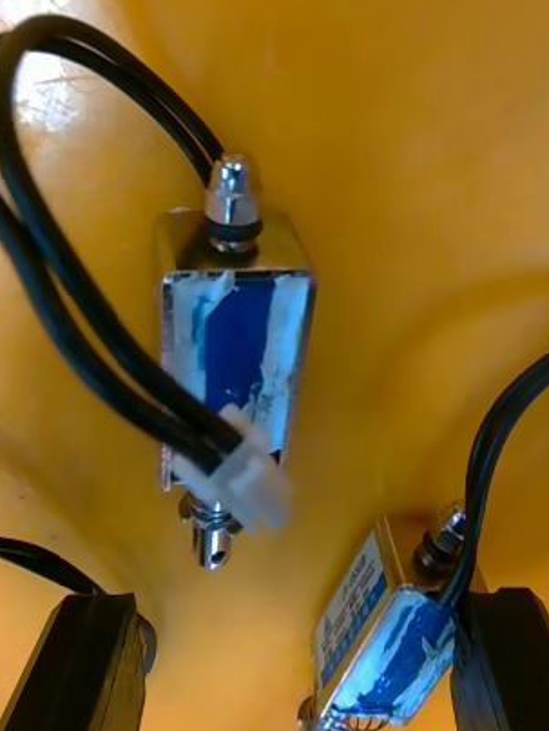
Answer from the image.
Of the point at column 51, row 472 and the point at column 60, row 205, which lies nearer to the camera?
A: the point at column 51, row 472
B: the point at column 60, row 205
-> B: the point at column 60, row 205
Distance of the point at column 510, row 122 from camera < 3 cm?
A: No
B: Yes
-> A: No
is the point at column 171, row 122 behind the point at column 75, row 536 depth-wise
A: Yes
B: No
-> B: No
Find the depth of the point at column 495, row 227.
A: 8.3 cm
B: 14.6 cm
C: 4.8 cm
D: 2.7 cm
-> A: 8.3 cm
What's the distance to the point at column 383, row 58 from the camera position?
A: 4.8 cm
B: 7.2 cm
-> B: 7.2 cm
